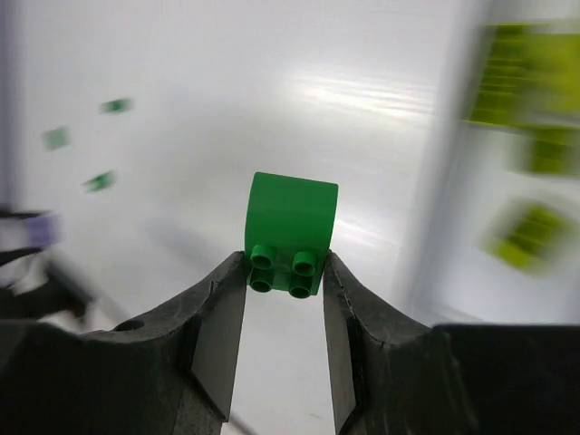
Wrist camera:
the green lego located at [292, 217] width across = 3.2 cm
the green lego located at [292, 217] major axis length = 4.7 cm
the green lego located at [292, 217] ↔ the yellow-green legos located at [523, 77] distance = 21.4 cm
